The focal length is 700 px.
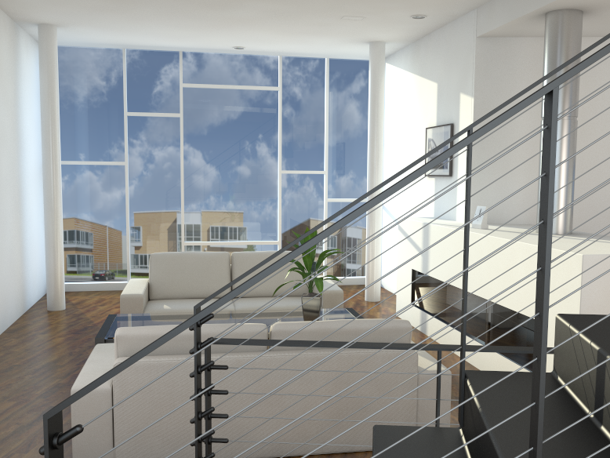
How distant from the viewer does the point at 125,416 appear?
2.81 meters

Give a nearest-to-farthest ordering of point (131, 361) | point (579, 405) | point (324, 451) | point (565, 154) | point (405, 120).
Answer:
point (131, 361)
point (579, 405)
point (324, 451)
point (565, 154)
point (405, 120)

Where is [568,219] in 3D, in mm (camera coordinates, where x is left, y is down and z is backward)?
(-1638, -56, -4266)

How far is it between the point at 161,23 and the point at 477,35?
2.53m

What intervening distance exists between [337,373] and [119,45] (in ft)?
16.1

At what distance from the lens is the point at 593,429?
4.78 ft

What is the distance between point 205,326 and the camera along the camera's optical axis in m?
2.91

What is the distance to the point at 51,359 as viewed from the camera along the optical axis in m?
4.48

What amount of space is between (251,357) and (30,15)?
3.95m

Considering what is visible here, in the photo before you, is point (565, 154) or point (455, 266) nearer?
point (565, 154)

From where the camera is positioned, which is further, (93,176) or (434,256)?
(93,176)

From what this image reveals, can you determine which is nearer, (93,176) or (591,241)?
(591,241)

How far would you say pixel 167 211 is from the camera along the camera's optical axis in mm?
7189

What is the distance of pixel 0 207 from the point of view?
523 centimetres

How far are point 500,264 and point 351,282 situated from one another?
11.9 ft

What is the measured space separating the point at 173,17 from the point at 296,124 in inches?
83.7

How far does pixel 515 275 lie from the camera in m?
3.81

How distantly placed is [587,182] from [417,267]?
140 centimetres

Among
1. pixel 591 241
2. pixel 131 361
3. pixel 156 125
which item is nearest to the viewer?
pixel 131 361

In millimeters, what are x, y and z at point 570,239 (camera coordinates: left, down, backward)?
(-1515, 60, -3920)

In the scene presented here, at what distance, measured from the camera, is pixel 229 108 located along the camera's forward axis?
7217mm

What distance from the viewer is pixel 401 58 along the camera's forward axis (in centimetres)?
673

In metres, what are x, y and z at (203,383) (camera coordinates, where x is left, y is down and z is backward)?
(0.42, 0.63, -2.84)
